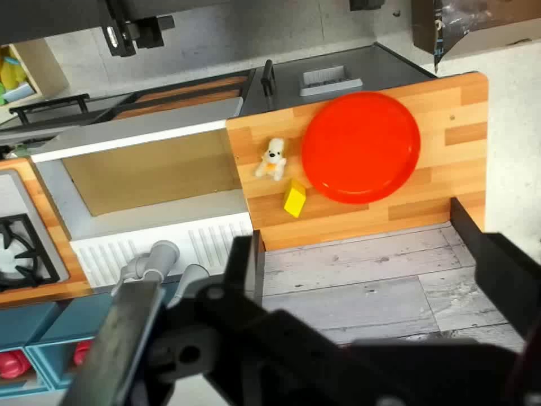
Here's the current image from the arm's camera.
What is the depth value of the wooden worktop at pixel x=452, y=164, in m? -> 0.634
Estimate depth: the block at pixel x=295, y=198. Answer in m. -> 0.633
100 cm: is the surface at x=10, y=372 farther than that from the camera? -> No.
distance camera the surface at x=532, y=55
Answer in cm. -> 109.4
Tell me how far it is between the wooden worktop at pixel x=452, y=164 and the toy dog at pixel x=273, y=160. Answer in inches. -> 11.1
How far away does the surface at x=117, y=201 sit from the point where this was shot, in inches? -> 33.0
